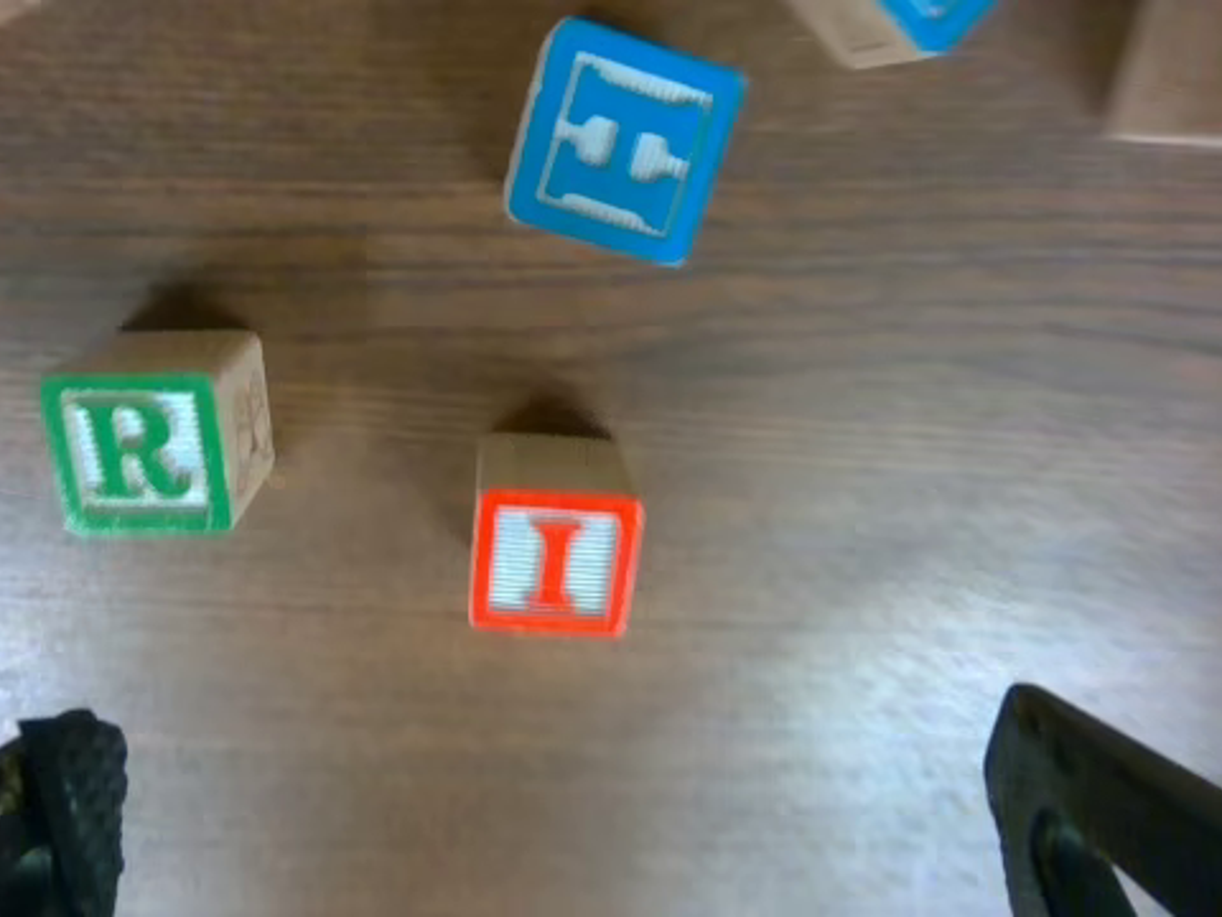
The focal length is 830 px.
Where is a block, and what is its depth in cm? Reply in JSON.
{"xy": [635, 105], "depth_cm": 12.5}
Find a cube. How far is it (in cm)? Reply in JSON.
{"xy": [561, 508], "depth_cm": 15.0}
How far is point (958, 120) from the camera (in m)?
0.156
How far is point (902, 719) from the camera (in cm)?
20.9
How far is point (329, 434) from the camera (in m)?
0.176
